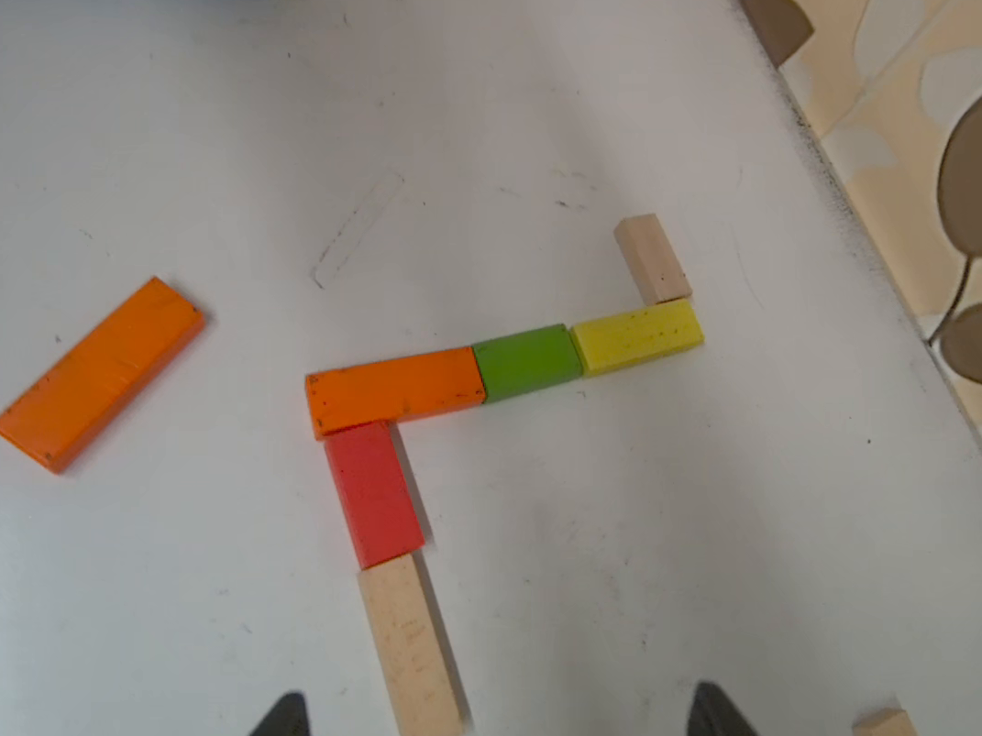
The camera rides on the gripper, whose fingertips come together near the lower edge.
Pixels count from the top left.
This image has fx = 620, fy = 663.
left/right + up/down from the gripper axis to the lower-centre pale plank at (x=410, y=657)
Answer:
3 cm to the left, then 14 cm down
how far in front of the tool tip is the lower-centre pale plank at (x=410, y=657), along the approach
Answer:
~13 cm
